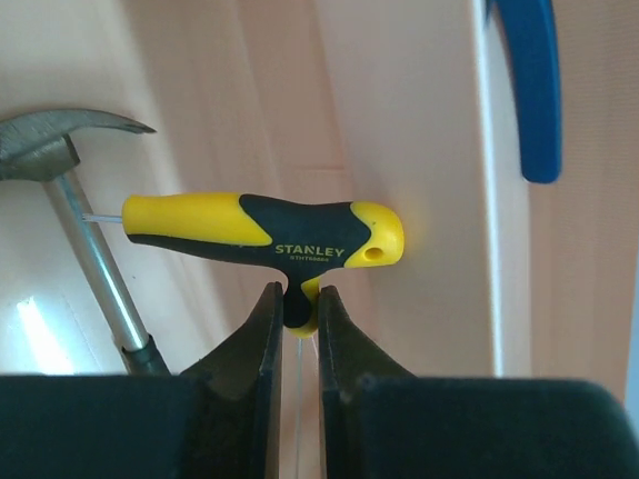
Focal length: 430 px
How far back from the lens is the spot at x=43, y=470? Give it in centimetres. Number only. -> 2.9
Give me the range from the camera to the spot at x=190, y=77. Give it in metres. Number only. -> 0.200
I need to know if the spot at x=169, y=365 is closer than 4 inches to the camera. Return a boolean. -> False
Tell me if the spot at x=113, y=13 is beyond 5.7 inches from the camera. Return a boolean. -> True
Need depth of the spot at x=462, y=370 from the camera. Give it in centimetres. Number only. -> 11.8
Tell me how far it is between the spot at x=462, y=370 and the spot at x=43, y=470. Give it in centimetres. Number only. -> 10.8
